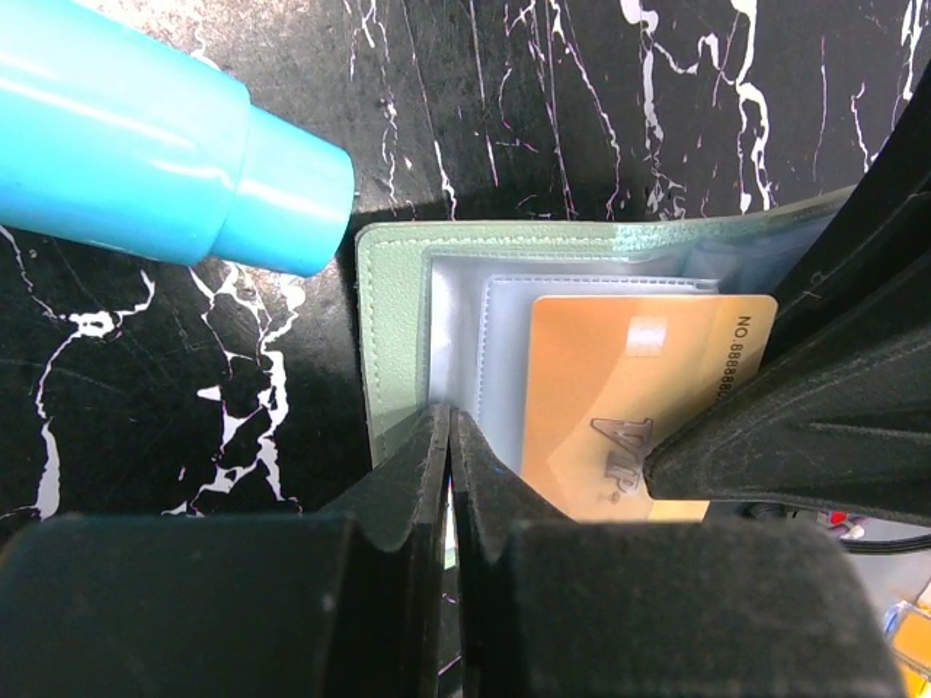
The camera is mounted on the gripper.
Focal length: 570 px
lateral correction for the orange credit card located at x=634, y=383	right
